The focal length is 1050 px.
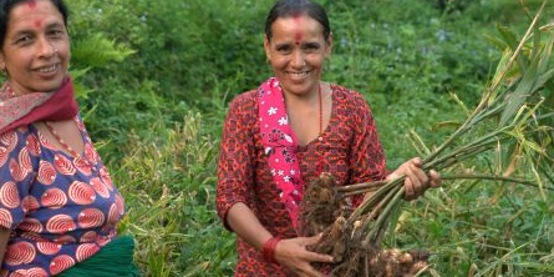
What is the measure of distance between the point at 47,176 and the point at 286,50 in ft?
2.73

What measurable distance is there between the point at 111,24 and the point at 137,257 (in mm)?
2640

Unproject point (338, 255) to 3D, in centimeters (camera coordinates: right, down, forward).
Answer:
(17, 32, 285)

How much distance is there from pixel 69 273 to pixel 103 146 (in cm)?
259

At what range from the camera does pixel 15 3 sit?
2.66 meters

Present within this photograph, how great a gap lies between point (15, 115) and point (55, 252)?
0.36m

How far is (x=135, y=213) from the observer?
4.44 m

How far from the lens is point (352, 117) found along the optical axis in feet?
10.2

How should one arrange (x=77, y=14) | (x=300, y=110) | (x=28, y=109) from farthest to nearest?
(x=77, y=14) → (x=300, y=110) → (x=28, y=109)

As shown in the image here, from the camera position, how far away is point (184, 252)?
4268 mm

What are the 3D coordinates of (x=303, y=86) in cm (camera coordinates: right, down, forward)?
(8, -15, 306)

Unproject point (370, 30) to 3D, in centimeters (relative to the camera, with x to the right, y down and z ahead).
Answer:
(75, -86, 841)

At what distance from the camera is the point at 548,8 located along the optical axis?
12599mm

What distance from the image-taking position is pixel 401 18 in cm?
915

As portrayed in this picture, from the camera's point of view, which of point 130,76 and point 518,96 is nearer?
point 518,96

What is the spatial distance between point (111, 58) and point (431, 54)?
9.97 ft

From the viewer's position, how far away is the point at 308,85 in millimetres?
3064

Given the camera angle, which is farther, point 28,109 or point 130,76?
point 130,76

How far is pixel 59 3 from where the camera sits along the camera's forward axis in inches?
109

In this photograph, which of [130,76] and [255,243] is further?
[130,76]

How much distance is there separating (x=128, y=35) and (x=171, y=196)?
7.22ft

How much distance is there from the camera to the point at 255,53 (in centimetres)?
753

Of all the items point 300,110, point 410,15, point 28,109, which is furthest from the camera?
point 410,15
